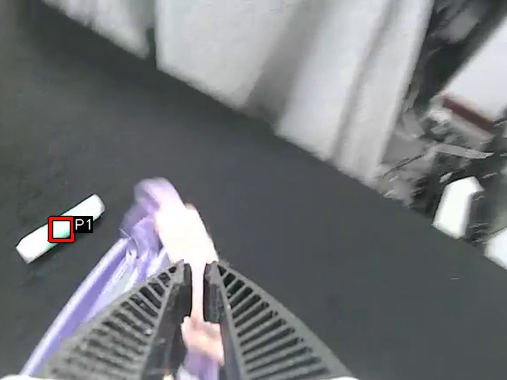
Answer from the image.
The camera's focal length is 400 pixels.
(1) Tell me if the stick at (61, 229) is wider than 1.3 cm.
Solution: yes
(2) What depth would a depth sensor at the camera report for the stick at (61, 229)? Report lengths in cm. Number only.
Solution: 40.7
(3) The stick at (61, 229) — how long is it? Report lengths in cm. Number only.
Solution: 9.6
